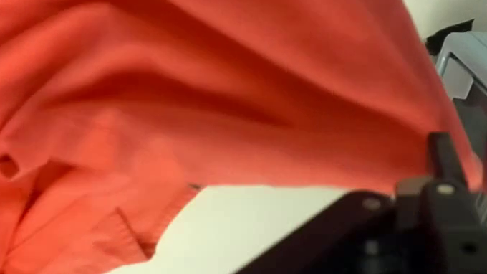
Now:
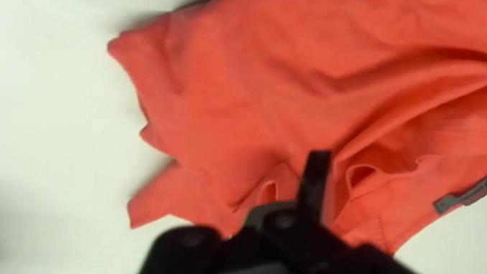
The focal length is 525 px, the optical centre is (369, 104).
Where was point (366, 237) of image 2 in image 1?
[110, 237]
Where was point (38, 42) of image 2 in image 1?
out of view
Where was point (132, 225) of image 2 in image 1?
out of view
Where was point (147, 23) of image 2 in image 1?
out of view
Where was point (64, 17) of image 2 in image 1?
out of view
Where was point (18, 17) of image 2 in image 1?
out of view
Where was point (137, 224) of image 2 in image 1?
out of view
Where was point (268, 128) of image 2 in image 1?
out of view
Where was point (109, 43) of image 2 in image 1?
out of view
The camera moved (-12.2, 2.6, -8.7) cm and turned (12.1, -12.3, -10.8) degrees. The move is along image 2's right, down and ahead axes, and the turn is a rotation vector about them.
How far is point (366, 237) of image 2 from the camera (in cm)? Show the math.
In image 1: (110, 237)
Lens distortion: small
Corrected for the turn = (110, 237) rotated by (-12.1, 12.3, 10.8) degrees = (197, 305)
Disparity in x = 197 − 366 = -169 px
Pixels from centre = 197 − 369 = -172 px
Depth = (focal length × move right − pixels from centre × move ahead) ÷ disparity = (525 × (-12.2) − (-172) × (-8.7)) ÷ (-169) = (-6405 − 1496.4) ÷ (-169) = -7901.4 ÷ (-169) = 46.8 cm
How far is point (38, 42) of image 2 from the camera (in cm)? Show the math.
In image 1: out of view, so can't triangulate
Depth by eye ≈ 36.4 cm
